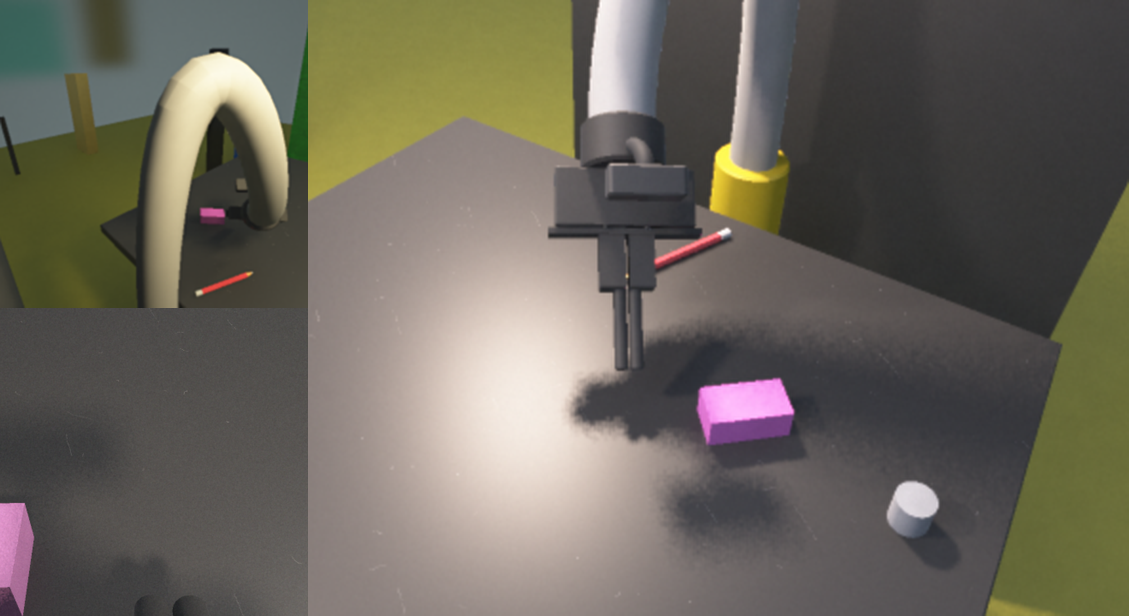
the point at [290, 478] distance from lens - 8.9 in
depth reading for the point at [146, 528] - 7.7 in
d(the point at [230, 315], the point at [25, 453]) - 9.3 in
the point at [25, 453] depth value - 8.9 in
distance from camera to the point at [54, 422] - 9.7 in
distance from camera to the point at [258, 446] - 9.6 in
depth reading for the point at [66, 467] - 8.7 in
